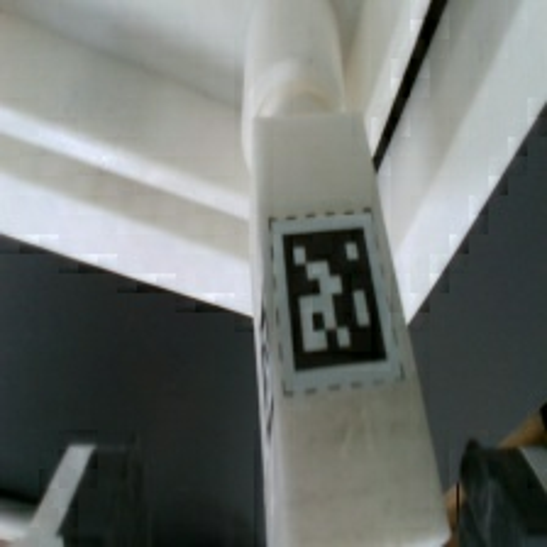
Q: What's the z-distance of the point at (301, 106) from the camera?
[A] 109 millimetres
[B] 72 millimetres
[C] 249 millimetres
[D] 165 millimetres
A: A
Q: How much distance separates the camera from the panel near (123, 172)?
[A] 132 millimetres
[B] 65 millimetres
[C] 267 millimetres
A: A
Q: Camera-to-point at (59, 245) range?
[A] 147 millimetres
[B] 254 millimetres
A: A
